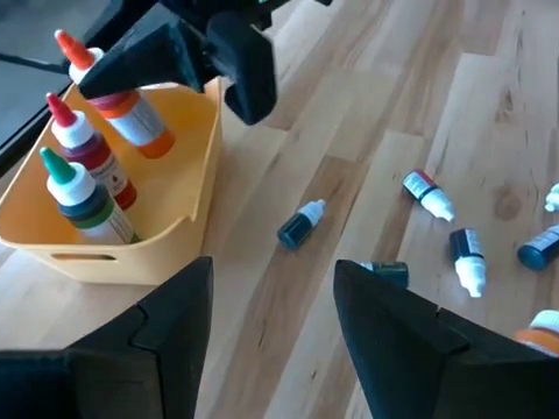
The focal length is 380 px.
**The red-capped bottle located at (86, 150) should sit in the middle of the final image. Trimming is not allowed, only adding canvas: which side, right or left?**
left

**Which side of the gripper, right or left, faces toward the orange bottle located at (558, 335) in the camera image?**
right

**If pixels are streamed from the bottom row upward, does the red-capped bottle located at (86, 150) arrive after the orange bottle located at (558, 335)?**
yes

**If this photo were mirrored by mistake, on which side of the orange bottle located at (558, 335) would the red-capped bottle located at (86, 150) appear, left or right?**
right

